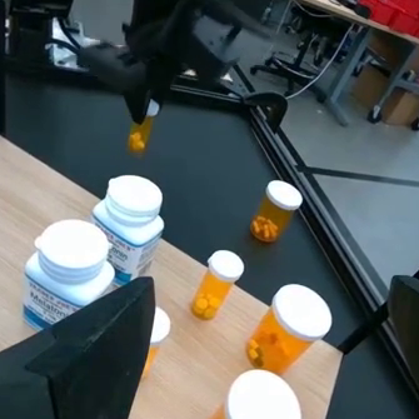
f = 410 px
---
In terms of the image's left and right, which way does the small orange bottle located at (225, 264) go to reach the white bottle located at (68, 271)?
left

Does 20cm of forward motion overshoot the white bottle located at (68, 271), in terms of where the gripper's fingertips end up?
yes

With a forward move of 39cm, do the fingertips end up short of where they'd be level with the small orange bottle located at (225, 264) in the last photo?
no

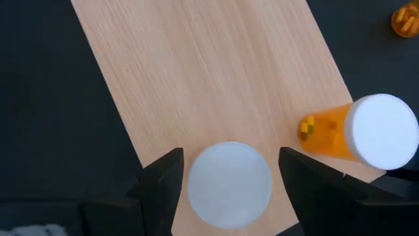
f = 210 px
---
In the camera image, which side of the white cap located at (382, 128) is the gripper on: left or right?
left

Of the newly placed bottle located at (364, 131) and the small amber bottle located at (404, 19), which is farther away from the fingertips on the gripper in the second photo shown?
the small amber bottle

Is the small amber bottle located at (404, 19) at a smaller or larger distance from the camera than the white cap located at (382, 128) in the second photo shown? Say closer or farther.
farther

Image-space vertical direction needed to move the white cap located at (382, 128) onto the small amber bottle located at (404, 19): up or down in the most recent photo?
up

